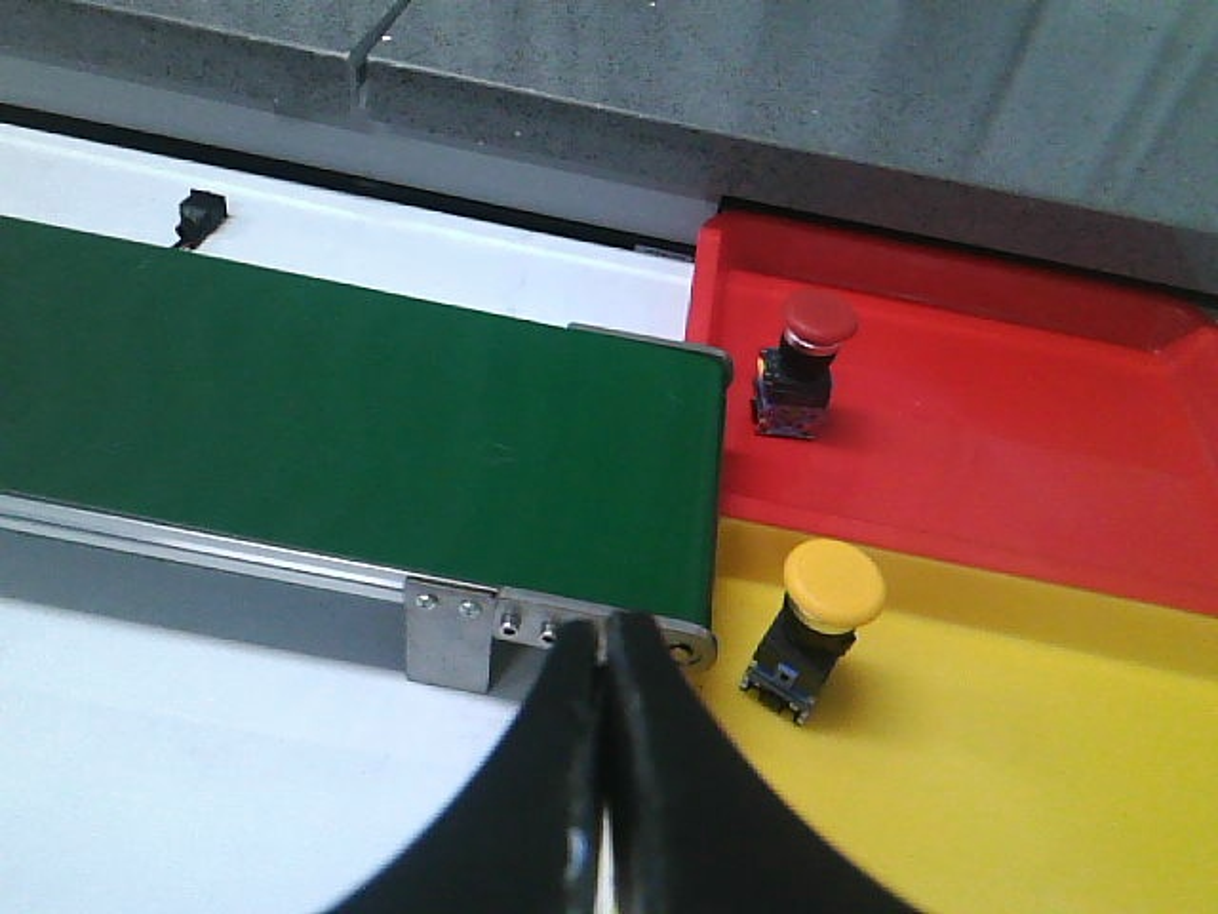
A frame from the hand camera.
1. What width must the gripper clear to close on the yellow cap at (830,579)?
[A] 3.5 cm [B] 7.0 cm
A
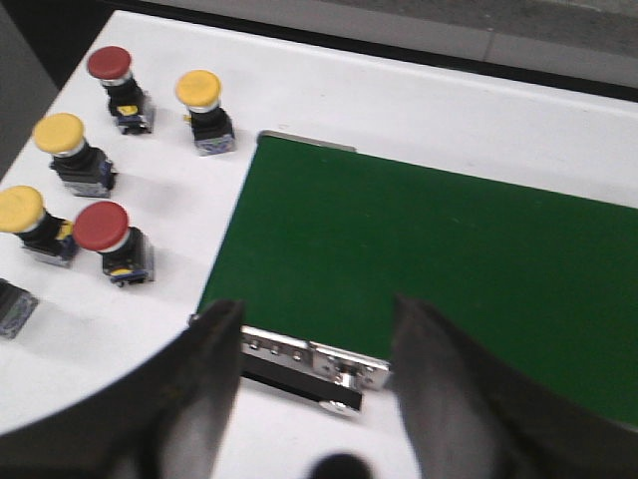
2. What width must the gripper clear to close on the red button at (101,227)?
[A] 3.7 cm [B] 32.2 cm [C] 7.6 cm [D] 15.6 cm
A
